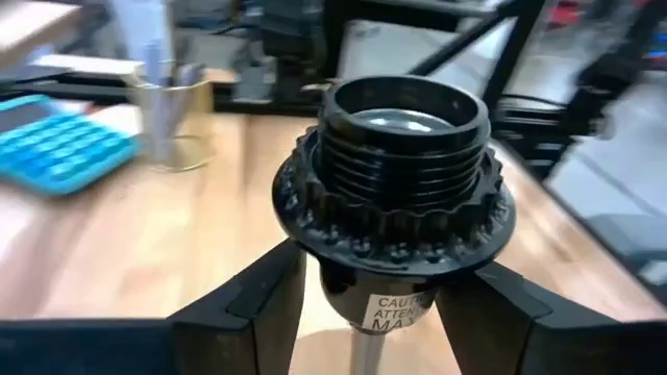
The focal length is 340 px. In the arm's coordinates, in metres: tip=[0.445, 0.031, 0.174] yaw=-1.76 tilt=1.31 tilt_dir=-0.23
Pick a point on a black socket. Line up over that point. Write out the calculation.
Black socket: pixel (401, 156)
Where the gripper would land: (367, 249)
Offset right in the picture ≈ -0.004 m
Offset up in the picture ≈ -0.021 m (measured parallel to the ground, though from here the point appears above the landing spot)
Picture right, in the arm's axes = (cos(yaw), sin(yaw)) = (cos(-1.76), sin(-1.76)) = (-0.188, -0.982)
Picture up, in the arm's axes = (-sin(yaw), cos(yaw)) = (0.982, -0.188)
Move = offset right × picture right + offset up × picture up = -0.004 × (-0.188, -0.982) + (-0.021) × (0.982, -0.188) = (-0.020, 0.008) m
New position = tip + move = (0.445, 0.031) + (-0.020, 0.008) = (0.425, 0.039) m
Length of the move = √((-0.020)² + 0.008²) = 0.022 m
Lined up before moving (within 0.02 m)? 0.022 ≥ 0.02, so no
